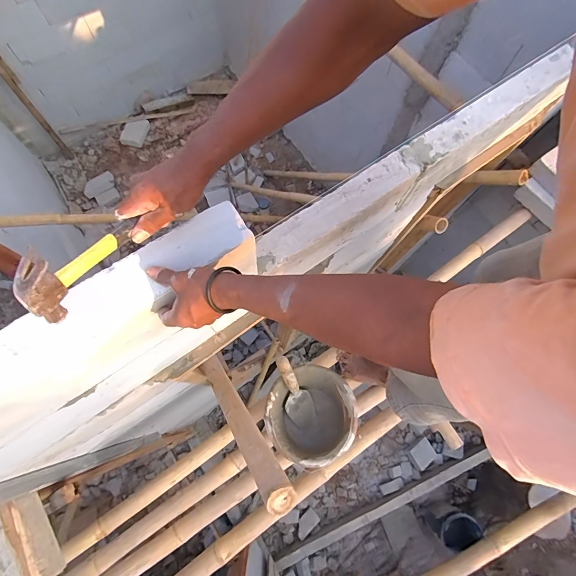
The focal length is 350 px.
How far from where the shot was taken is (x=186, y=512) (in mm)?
1074

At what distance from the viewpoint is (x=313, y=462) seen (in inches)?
36.57

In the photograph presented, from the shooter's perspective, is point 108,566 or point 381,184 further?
point 108,566

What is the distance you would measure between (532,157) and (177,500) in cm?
202.3

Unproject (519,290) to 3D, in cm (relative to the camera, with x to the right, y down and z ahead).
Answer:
(13.8, 0.1, 21.0)

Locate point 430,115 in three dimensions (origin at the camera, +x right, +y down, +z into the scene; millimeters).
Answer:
(945, -1144, 2331)

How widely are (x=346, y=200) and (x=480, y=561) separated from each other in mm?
1238

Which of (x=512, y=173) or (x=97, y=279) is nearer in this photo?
(x=97, y=279)

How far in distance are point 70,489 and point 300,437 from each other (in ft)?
2.101

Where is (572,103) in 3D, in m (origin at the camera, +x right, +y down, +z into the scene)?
(0.210, -0.136, 0.259)

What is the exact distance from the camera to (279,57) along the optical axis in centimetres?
37.2

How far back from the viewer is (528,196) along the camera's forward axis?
1368mm

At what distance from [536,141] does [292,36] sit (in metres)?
1.731

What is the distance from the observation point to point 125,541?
1044mm

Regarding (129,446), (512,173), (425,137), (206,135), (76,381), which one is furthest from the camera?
(129,446)

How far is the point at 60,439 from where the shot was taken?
0.797m

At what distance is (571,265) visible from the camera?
242mm

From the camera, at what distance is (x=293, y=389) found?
1030mm

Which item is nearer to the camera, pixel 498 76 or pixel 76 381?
pixel 76 381

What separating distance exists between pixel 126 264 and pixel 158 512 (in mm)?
932

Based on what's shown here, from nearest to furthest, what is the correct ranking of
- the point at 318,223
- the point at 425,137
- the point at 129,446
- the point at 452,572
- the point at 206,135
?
the point at 206,135 < the point at 318,223 < the point at 425,137 < the point at 452,572 < the point at 129,446

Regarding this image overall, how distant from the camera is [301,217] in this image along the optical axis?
76.5 cm

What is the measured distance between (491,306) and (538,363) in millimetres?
46
